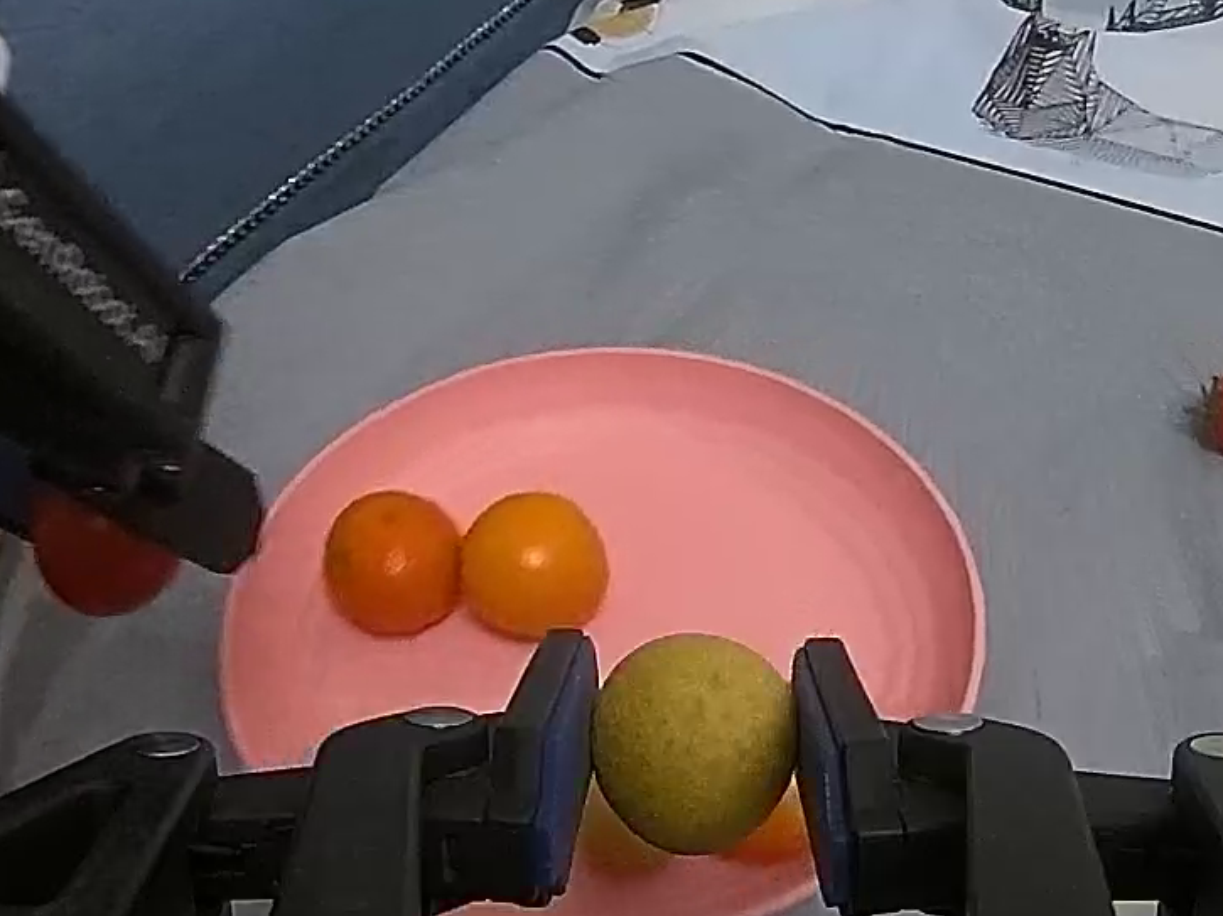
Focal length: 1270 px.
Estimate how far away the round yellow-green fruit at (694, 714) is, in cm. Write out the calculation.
Actual span: about 2.3 cm
Edges: (694, 635), (694, 856)
Span in the image = 856 - 635 = 221 px
Depth = focal length * actual span / span in the image = 1270 * 2.3 / 221 = 13.2 cm
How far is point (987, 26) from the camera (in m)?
0.602
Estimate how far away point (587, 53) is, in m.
0.602
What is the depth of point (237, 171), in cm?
43.9
